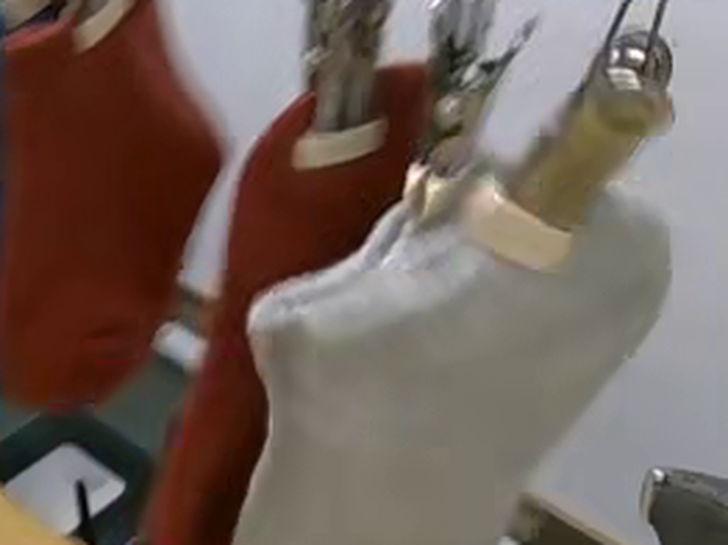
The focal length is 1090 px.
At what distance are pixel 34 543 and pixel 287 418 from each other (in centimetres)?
15.3

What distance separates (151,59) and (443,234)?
0.449 feet

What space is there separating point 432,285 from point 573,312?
3.8 centimetres

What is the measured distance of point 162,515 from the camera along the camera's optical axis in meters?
0.380

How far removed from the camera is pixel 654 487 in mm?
111

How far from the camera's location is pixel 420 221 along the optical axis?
272 mm

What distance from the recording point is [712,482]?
10.5cm

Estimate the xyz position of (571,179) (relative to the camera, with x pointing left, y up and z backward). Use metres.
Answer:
(-0.044, 0.019, -0.248)

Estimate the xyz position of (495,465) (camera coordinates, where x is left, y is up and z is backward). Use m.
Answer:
(-0.037, -0.056, -0.319)

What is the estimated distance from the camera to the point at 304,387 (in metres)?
0.284

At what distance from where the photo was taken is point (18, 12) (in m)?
0.329

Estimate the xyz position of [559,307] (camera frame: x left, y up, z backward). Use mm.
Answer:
(-47, -9, -280)

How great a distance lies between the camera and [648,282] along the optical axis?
0.945ft

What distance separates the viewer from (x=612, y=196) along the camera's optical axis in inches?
10.64

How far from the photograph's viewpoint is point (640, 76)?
0.232 metres
